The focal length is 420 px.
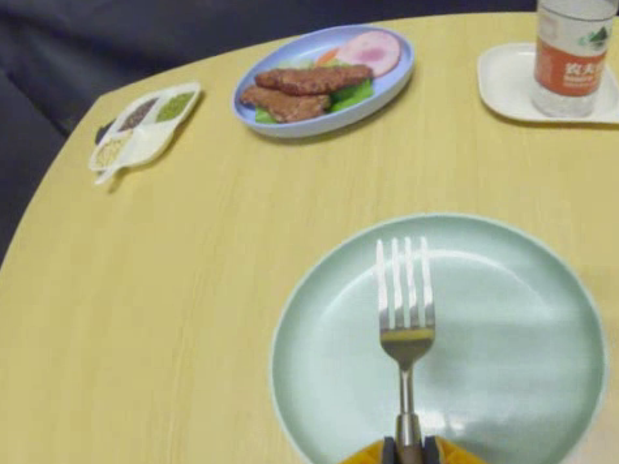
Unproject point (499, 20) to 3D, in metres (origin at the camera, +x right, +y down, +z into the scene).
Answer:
(0.229, -0.335, 0.452)

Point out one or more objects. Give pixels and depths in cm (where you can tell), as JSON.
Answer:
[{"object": "fork", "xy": [405, 319]}, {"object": "plate", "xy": [521, 359], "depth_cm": 21.5}]

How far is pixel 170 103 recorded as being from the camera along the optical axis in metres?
0.523

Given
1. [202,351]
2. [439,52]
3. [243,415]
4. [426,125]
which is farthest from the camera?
[439,52]

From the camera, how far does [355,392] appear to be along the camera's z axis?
0.241 meters

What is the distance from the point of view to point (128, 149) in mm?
491

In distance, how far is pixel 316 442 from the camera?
8.71 inches

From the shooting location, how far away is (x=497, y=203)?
291 mm

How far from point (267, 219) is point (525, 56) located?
0.336m

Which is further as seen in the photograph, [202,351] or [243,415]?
[202,351]

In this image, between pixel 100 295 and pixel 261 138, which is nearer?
pixel 100 295

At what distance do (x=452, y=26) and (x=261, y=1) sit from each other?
330mm

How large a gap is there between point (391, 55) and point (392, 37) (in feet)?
0.113

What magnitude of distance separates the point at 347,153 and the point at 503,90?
171mm

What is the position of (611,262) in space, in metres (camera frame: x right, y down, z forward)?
(0.203, 0.021, 0.231)

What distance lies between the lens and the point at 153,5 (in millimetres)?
613

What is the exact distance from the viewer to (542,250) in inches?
9.13

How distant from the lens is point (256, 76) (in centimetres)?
44.8
